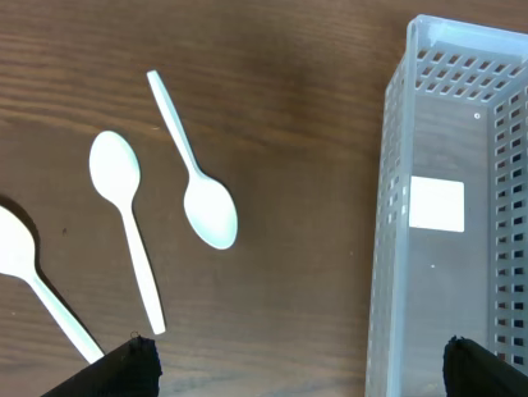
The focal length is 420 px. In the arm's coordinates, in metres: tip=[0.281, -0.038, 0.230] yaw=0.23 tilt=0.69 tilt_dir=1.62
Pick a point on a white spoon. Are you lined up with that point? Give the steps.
White spoon: pixel (113, 162)
Spot straight below the gripper: (250, 322)
Error right in the image ~ -0.115 m
Error up in the image ~ 0.124 m
Image right, in the arm's axes = (cos(yaw), sin(yaw)) = (cos(0.23), sin(0.23)) = (0.974, 0.228)
Image up, in the arm's axes = (-sin(yaw), cos(yaw)) = (-0.228, 0.974)
Move = error right * image right + error up * image up = -0.115 * (0.974, 0.228) + 0.124 * (-0.228, 0.974) = (-0.140, 0.095) m
Target = tip + move = (0.281, -0.038) + (-0.140, 0.095) = (0.141, 0.057) m
Distance to move = sqrt((-0.140)**2 + 0.095**2) = 0.169 m
Lined up (within 0.02 m)? 0.169 >= 0.02, so no
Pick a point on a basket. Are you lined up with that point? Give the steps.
Basket: pixel (477, 278)
Spot straight below the gripper: (250, 322)
Error right in the image ~ 0.194 m
Error up in the image ~ 0.038 m
Image right, in the arm's axes = (cos(yaw), sin(yaw)) = (cos(0.23), sin(0.23)) = (0.974, 0.228)
Image up, in the arm's axes = (-sin(yaw), cos(yaw)) = (-0.228, 0.974)
Move = error right * image right + error up * image up = 0.194 * (0.974, 0.228) + 0.038 * (-0.228, 0.974) = (0.180, 0.081) m
Target = tip + move = (0.281, -0.038) + (0.180, 0.081) = (0.461, 0.043) m
Distance to move = sqrt(0.180**2 + 0.081**2) = 0.197 m
Lined up (within 0.02 m)? 0.197 >= 0.02, so no
